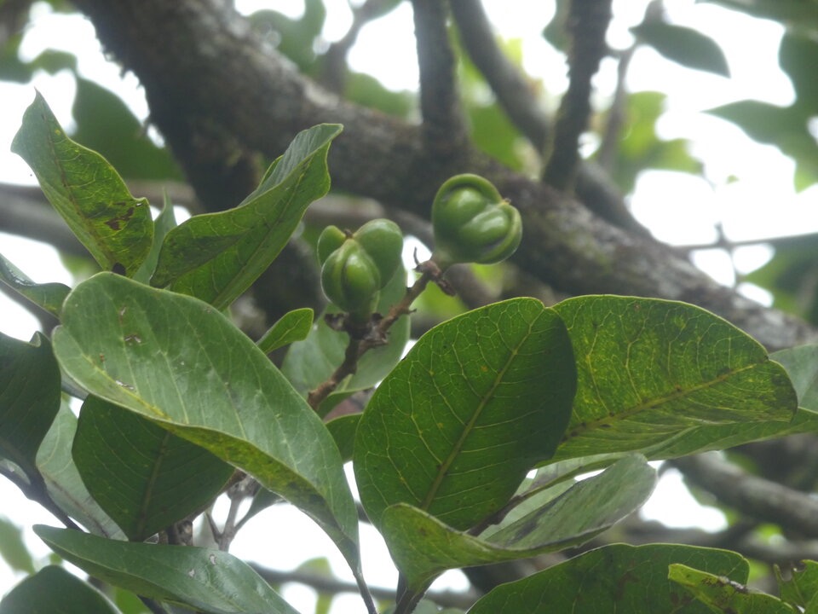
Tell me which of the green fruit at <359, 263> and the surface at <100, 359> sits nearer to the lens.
The surface at <100, 359>
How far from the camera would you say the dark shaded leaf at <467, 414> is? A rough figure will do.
32 cm
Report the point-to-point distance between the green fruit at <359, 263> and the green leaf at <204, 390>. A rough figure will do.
6 cm
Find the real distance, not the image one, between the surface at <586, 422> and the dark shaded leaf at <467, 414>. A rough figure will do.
3 cm
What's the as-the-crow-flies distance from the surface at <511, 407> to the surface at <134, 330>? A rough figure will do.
9 cm
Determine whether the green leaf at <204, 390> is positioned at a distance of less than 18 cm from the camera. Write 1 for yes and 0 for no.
0
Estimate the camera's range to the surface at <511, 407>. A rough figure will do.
32 cm
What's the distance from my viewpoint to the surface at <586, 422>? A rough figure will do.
34 cm
